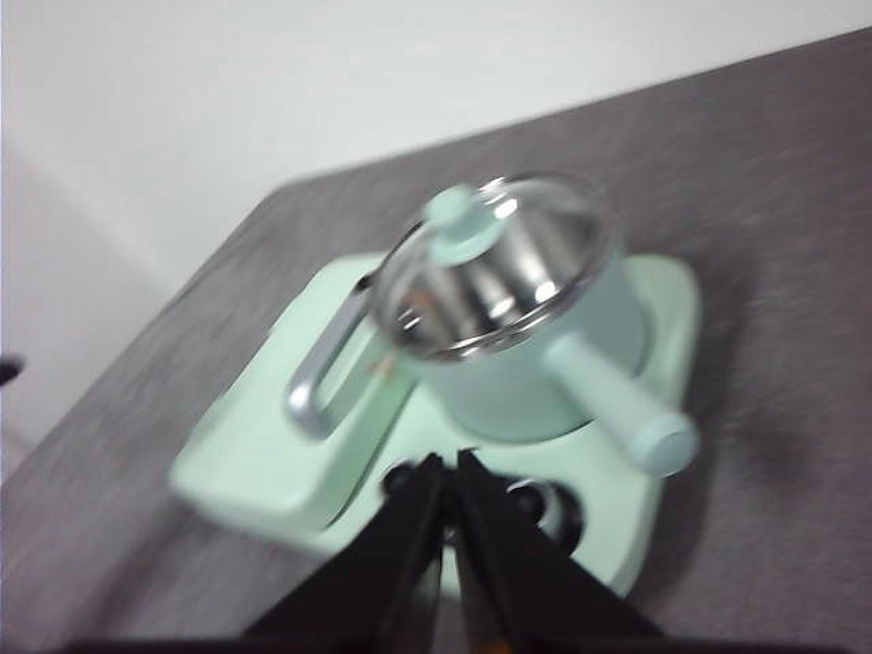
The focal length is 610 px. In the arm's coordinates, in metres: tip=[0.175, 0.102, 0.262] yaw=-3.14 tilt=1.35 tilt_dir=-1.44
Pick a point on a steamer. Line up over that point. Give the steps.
Steamer: pixel (545, 359)
Going straight down, the gripper lands: below the picture
Error right in the picture: about -0.008 m
Error up in the picture: about 0.168 m
Picture right, in the arm's axes = (cos(yaw), sin(yaw)) = (cos(-3.14), sin(-3.14)) = (-1.000, -0.002)
Picture up, in the arm's axes = (-sin(yaw), cos(yaw)) = (0.002, -1.000)
Move = error right * picture right + error up * picture up = -0.008 * (-1.000, -0.002) + 0.168 * (0.002, -1.000) = (0.008, -0.168) m
Goal = tip + move = (0.175, 0.102) + (0.008, -0.168) = (0.183, -0.066) m
Distance to move = sqrt(0.008^2 + (-0.168)^2) = 0.168 m
Lined up to begin with (within 0.02 m)? 0.168 >= 0.02, so no
